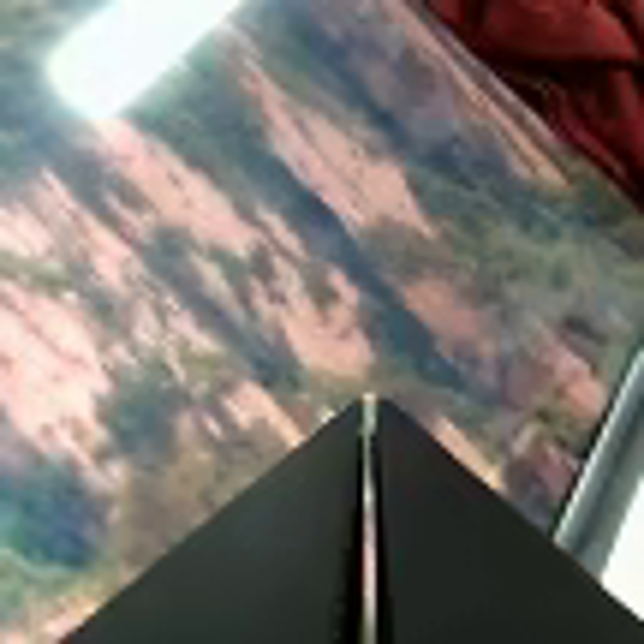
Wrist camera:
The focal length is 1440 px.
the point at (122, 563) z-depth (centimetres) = 59.7
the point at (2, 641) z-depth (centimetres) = 55.2
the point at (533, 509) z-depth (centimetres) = 75.8
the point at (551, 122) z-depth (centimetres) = 92.0
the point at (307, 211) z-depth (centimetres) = 75.1
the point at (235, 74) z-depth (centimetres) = 76.4
